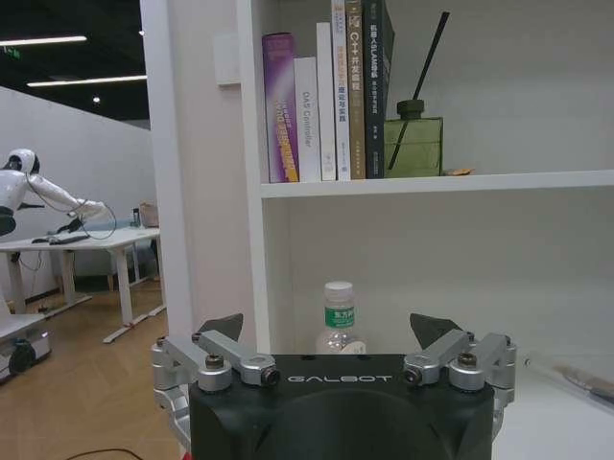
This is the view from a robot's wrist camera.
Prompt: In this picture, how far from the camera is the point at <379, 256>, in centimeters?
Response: 71.8

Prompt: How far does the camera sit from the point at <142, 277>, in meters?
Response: 4.673

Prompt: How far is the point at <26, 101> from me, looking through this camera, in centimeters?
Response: 376.9

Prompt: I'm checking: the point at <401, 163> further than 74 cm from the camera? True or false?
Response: False

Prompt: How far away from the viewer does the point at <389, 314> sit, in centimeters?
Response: 73.0

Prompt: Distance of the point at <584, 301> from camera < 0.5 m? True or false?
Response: False

